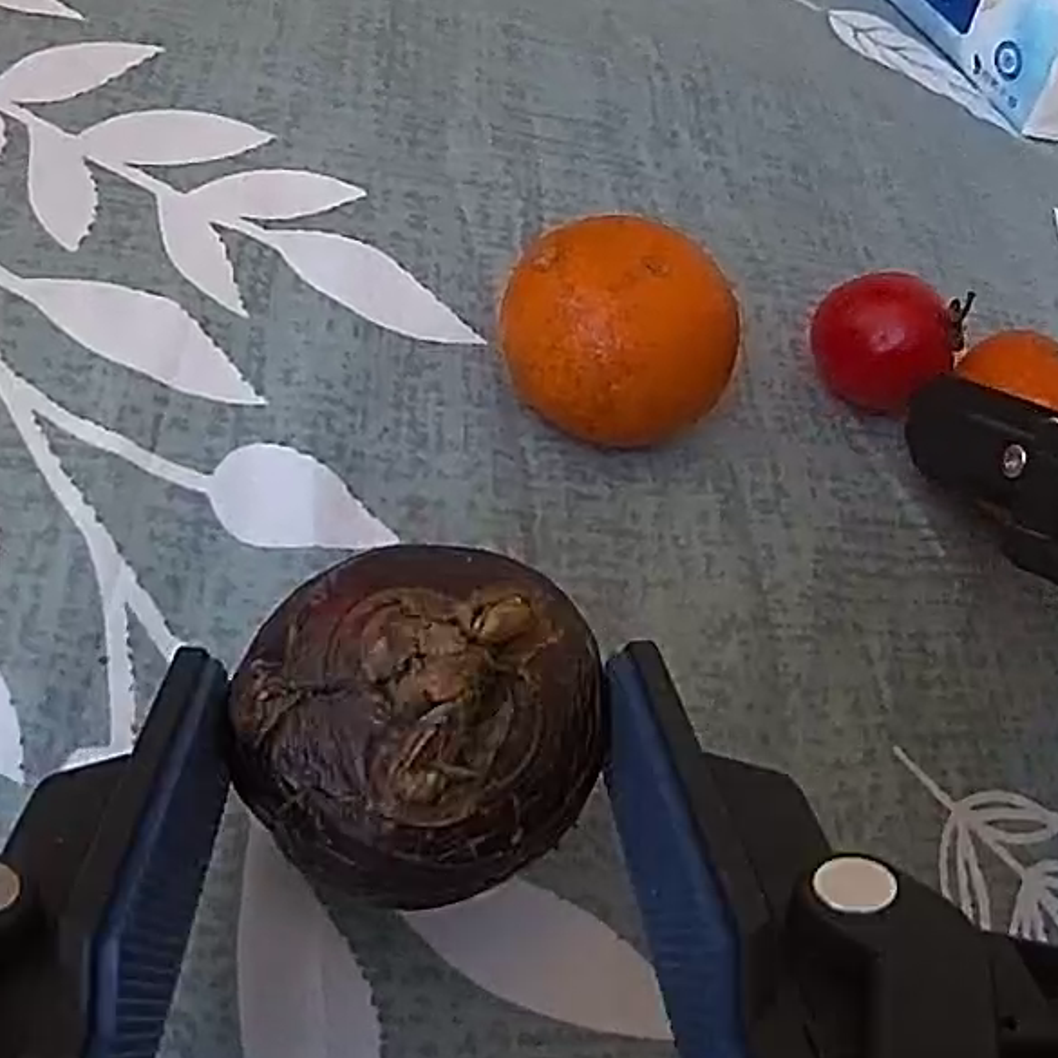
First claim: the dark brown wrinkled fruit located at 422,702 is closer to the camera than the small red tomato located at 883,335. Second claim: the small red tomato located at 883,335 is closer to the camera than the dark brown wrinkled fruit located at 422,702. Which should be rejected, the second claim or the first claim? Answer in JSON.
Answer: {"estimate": "the second claim"}
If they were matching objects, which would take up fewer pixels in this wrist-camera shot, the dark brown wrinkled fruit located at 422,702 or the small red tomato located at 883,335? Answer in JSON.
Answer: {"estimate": "the small red tomato"}
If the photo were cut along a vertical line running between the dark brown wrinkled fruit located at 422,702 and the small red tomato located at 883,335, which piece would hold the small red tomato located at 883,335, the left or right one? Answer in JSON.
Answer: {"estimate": "right"}
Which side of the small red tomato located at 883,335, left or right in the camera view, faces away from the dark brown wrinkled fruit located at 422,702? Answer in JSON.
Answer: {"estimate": "right"}
